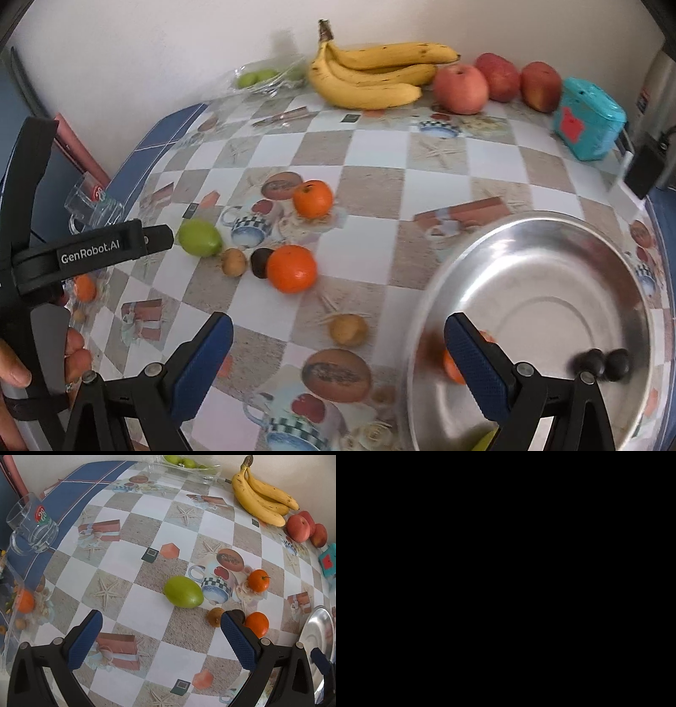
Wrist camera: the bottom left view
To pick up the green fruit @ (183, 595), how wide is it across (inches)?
The green fruit @ (183, 595) measures 2.1in across.

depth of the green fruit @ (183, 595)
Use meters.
Measured from the camera, the green fruit @ (183, 595) is 0.165m away.

